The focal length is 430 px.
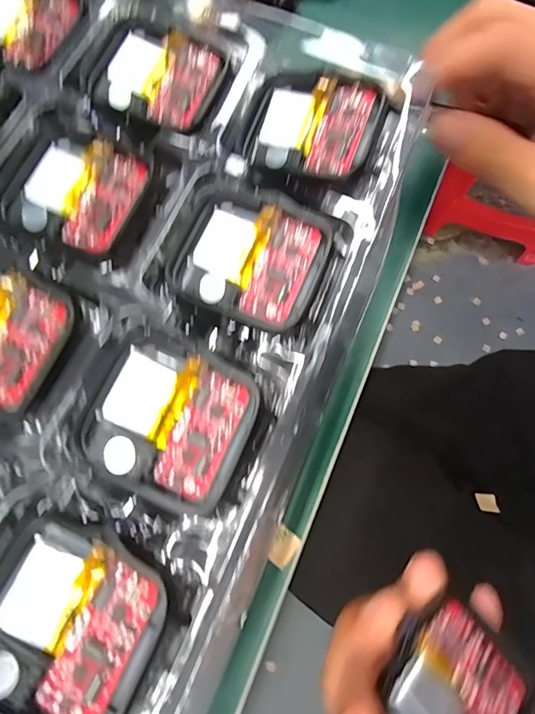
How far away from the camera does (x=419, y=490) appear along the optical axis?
0.346 metres

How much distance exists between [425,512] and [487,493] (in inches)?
2.32

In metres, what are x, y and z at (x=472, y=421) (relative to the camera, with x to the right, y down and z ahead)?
(0.166, 0.051, 0.346)

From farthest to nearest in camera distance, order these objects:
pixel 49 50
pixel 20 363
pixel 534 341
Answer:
pixel 534 341
pixel 49 50
pixel 20 363

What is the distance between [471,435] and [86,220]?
1.067 feet

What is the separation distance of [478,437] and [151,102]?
1.072 feet

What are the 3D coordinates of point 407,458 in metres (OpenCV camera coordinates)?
(0.115, 0.081, 0.355)

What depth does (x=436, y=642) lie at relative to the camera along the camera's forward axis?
5.14 inches

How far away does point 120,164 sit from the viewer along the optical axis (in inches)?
5.04

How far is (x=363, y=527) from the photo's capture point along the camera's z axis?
13.31 inches

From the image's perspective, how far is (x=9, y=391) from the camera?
118 mm

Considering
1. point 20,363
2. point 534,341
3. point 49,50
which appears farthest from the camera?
point 534,341

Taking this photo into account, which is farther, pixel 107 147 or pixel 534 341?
pixel 534 341

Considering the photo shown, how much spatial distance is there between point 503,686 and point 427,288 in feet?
3.044

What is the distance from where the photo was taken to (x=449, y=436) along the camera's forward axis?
35.0cm

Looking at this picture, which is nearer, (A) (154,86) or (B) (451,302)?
(A) (154,86)

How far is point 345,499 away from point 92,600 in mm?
269

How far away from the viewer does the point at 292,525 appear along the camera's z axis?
0.683 ft

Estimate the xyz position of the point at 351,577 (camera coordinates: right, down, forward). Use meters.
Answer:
(0.061, 0.155, 0.319)

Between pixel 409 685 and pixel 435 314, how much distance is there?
36.15 inches

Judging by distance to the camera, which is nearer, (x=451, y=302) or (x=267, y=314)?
(x=267, y=314)

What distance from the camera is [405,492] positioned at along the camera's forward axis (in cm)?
34.7

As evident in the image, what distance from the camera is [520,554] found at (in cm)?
31.5
